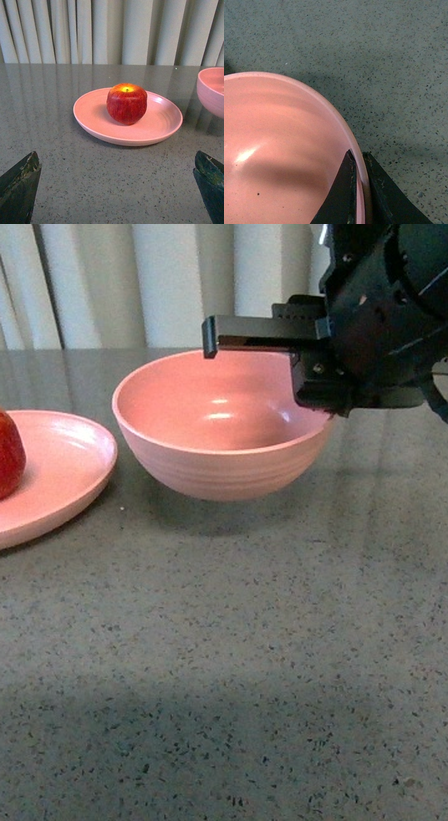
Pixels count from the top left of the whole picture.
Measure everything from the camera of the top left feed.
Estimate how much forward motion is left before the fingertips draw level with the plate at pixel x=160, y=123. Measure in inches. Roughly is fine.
Around 8 in to go.

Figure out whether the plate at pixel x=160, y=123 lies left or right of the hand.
Right, that's it.

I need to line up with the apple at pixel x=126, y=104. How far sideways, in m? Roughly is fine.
Something like 0.04 m right.

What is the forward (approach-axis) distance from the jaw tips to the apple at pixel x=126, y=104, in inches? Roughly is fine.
Approximately 8 in.

